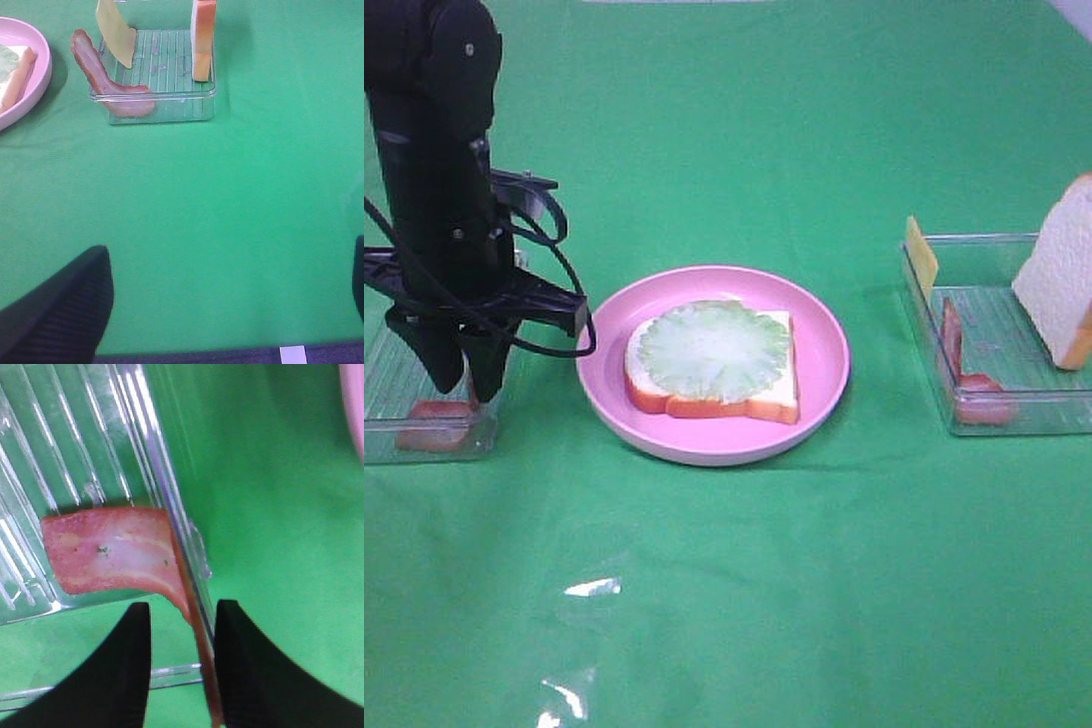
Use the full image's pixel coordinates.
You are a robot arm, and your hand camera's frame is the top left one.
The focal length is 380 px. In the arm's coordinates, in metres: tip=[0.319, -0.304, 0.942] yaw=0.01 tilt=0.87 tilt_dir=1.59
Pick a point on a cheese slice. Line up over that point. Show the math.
Cheese slice: at (114, 34)
Spot straight below the gripper: (222, 335)
Error right in the picture ≈ -0.133 m
Error up in the picture ≈ 0.339 m
Picture right, in the arm's axes = (cos(yaw), sin(yaw)) = (cos(0.01), sin(0.01)) = (1.000, 0.010)
Picture up, in the arm's axes = (-sin(yaw), cos(yaw)) = (-0.010, 1.000)
Move = error right × picture right + error up × picture up = -0.133 × (1.000, 0.010) + 0.339 × (-0.010, 1.000) = (-0.136, 0.338) m
Target = tip + move = (0.319, -0.304) + (-0.136, 0.338) = (0.183, 0.034) m
Distance to move = √((-0.136)² + 0.338²) = 0.364 m
Lined up already (within 0.02 m)? 0.364 ≥ 0.02, so no
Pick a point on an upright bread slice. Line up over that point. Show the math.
Upright bread slice: at (202, 39)
Spot straight below the gripper: (222, 335)
Error right in the picture ≈ -0.022 m
Error up in the picture ≈ 0.294 m
Picture right, in the arm's axes = (cos(yaw), sin(yaw)) = (cos(0.01), sin(0.01)) = (1.000, 0.010)
Picture up, in the arm's axes = (-sin(yaw), cos(yaw)) = (-0.010, 1.000)
Move = error right × picture right + error up × picture up = -0.022 × (1.000, 0.010) + 0.294 × (-0.010, 1.000) = (-0.025, 0.294) m
Target = tip + move = (0.319, -0.304) + (-0.025, 0.294) = (0.294, -0.010) m
Distance to move = √((-0.025)² + 0.294²) = 0.295 m
Lined up already (within 0.02 m)? 0.295 ≥ 0.02, so no
